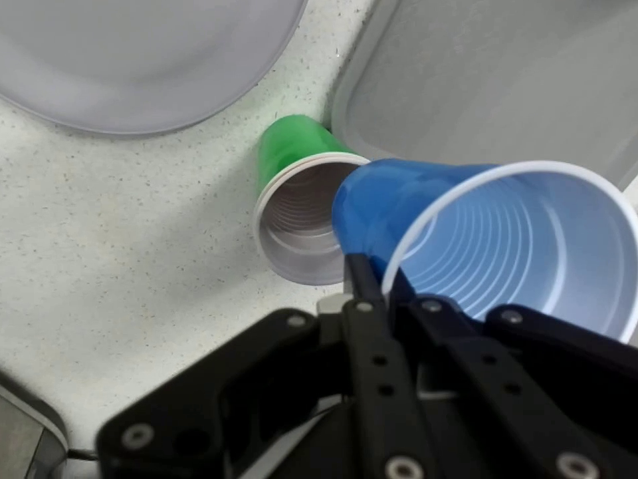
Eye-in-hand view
the point at <132, 101> vs the point at <250, 276>, which is further away -> the point at <250, 276>
Which is nearest the camera out of the point at <106, 227> and the point at <464, 175>? -> the point at <464, 175>
What's the distance from my viewpoint to the point at <521, 223>? -> 19.4 cm
